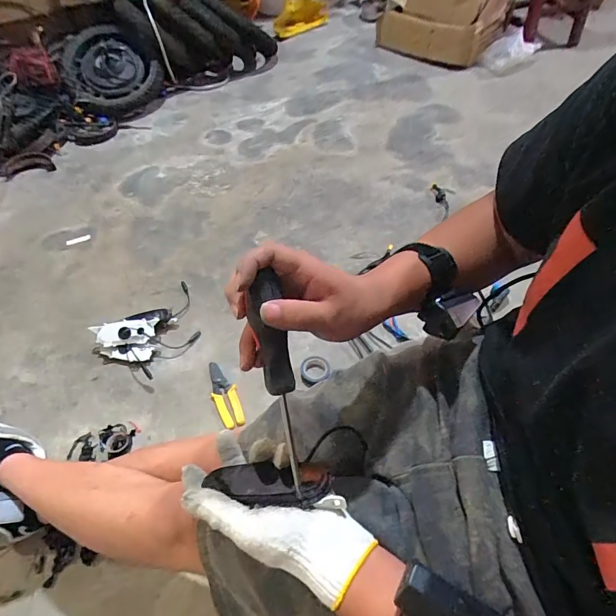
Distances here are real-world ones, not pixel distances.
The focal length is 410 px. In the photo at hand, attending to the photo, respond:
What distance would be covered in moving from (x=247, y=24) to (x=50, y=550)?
81.34 inches

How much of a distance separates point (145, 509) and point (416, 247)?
44.8 cm

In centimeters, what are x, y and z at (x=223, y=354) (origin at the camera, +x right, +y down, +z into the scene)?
(-19.2, 10.6, 90.9)

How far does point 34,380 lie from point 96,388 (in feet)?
0.487

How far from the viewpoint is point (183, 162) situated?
1.372m

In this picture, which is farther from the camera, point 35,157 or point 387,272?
point 35,157

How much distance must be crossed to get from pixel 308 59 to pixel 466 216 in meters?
1.742

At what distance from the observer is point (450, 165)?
4.388 ft

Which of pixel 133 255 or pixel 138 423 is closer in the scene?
pixel 138 423

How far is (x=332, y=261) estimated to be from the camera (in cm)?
109.3

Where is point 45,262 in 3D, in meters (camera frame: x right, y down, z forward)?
(-0.693, -0.118, 1.053)

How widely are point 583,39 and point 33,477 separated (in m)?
2.448

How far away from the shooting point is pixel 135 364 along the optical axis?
0.884 metres

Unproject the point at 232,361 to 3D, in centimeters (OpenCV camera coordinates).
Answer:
(-17.0, 12.0, 90.0)

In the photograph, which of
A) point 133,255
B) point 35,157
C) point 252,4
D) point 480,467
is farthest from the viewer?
point 252,4

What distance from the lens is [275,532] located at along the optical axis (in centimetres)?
33.3

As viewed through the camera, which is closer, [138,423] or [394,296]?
[394,296]

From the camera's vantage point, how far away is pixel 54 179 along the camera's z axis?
1312 millimetres

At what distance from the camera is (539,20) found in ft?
5.758

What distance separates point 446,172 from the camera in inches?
51.44

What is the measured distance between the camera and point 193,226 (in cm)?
115.1

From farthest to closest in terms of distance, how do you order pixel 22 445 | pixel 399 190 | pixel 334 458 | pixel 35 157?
1. pixel 35 157
2. pixel 399 190
3. pixel 22 445
4. pixel 334 458

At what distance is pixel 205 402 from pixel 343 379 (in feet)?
1.445
